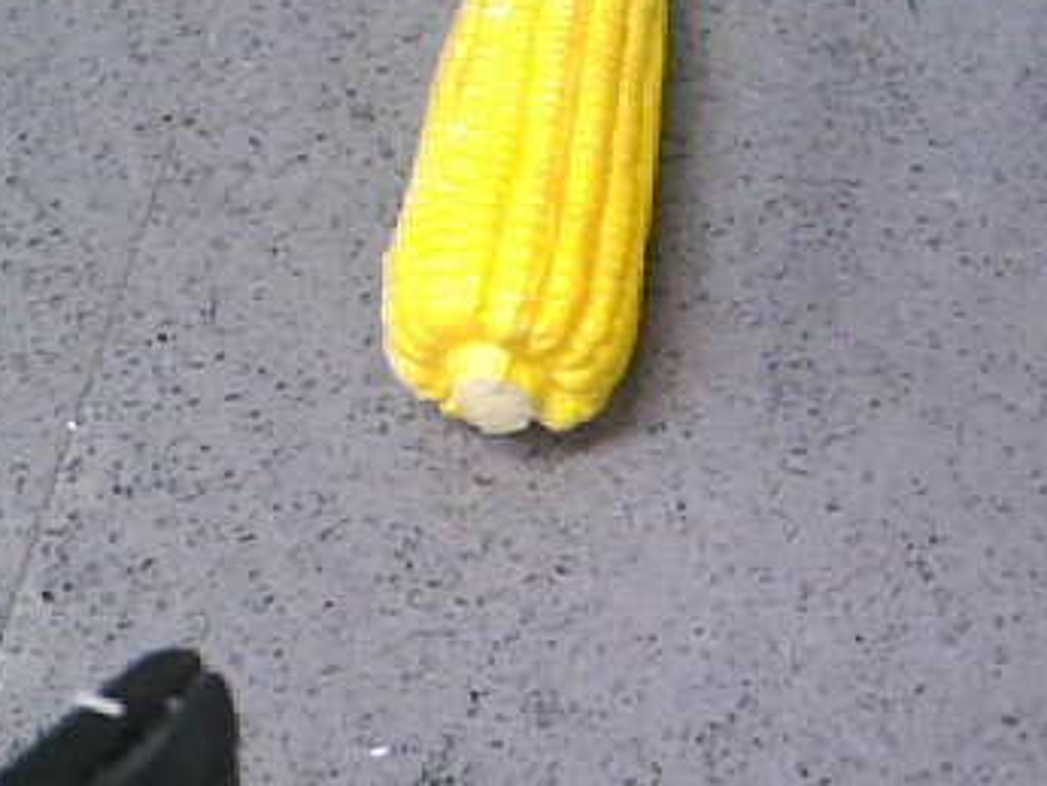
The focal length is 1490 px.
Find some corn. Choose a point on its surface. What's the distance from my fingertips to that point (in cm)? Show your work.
Where the fingertips would meet: pixel (690, 748), depth ≈ 11.7 cm
Corn: pixel (523, 220), depth ≈ 28.2 cm
Ahead = object depth - fingertip depth = 28.2 - 11.7 = 16.5 cm
Right of the fingertips ≈ -2.7 cm
Down from the fingertips ≈ -5.4 cm
Distance = sqrt(ahead^2 + right^2 + down^2) = sqrt(16.5^2 + (-2.7)^2 + (-5.4)^2) = 17.6 cm
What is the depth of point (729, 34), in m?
0.38
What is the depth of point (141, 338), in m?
0.32
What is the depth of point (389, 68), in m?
0.37
